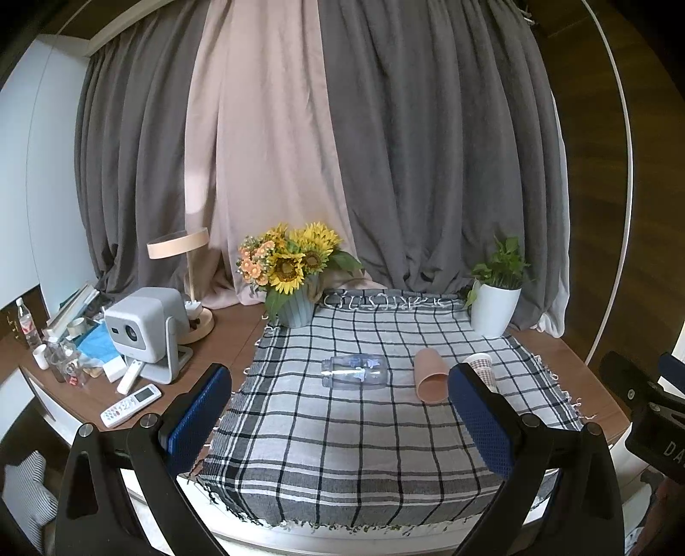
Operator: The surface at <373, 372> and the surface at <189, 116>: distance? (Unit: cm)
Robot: about 86.2 centimeters
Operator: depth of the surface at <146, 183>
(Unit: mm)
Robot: about 635 millimeters
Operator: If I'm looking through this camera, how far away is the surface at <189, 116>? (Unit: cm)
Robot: about 57.3 centimeters
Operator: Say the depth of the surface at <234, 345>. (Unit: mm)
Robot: about 645 millimeters
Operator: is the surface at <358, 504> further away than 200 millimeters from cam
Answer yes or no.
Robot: yes
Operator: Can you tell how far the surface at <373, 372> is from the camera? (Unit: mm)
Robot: about 471 millimeters
